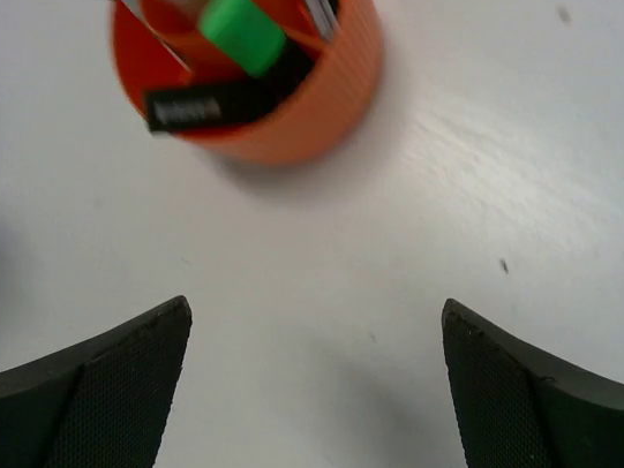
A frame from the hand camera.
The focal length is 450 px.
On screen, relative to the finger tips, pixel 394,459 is lower.
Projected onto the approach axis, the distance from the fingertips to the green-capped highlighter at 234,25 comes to 0.128m.
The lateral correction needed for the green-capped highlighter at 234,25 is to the left.
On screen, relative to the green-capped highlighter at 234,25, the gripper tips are lower.
